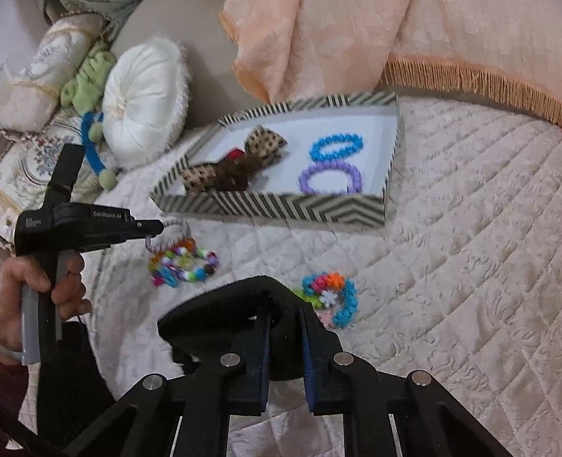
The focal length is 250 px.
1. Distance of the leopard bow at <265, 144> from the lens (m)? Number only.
0.32
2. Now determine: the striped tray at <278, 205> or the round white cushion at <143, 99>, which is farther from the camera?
round white cushion
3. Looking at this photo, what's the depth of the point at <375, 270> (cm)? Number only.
18
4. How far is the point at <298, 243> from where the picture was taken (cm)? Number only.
23
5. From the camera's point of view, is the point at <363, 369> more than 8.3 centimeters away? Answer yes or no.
no
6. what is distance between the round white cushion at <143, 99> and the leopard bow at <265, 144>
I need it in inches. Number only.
16
